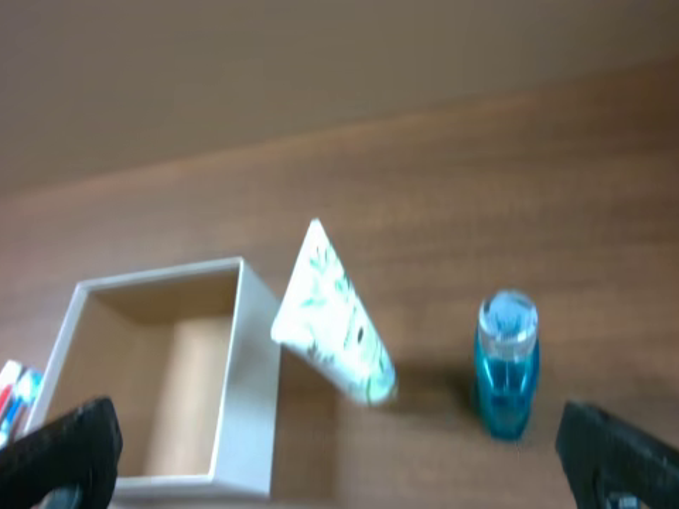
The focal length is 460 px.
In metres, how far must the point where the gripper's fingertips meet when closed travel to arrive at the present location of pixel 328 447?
0.349

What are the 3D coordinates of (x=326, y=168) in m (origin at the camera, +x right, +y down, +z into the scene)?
(-0.017, -0.112, 0.602)

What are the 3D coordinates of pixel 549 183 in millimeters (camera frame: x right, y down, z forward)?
(230, -78, 495)

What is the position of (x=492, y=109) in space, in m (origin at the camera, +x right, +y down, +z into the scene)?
(0.195, -0.184, 0.575)

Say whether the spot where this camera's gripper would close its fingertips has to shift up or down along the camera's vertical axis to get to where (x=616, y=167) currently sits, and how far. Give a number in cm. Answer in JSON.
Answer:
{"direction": "up", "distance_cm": 12.8}

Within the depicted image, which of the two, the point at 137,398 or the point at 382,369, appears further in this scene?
the point at 137,398

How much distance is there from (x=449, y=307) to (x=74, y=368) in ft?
1.204

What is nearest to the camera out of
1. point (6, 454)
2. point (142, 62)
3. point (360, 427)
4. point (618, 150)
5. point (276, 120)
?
point (6, 454)

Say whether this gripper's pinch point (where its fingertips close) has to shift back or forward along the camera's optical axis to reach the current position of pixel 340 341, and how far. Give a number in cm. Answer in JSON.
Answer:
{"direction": "forward", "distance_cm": 20.6}

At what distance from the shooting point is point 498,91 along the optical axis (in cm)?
58.3

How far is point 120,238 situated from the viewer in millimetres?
643

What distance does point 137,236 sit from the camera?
2.077 ft

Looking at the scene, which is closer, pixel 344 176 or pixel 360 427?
pixel 360 427

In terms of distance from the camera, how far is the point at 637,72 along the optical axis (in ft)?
1.773

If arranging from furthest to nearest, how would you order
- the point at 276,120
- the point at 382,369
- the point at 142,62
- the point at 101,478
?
the point at 276,120 > the point at 142,62 > the point at 382,369 > the point at 101,478

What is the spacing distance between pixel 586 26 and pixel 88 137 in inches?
26.36

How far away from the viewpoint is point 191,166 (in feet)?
2.241

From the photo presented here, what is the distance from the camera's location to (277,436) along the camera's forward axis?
0.433m

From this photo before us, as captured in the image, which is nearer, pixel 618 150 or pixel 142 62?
pixel 618 150

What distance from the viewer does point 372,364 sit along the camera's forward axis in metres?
0.346

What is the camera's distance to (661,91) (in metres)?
0.517

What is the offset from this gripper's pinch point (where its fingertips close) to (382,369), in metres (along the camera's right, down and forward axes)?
(0.033, 0.057, 0.271)

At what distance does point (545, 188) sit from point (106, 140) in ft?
1.969

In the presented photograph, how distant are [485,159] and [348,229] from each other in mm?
182

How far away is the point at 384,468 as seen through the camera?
39.2 centimetres

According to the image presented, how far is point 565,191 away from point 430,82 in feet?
0.710

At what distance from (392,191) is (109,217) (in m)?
0.418
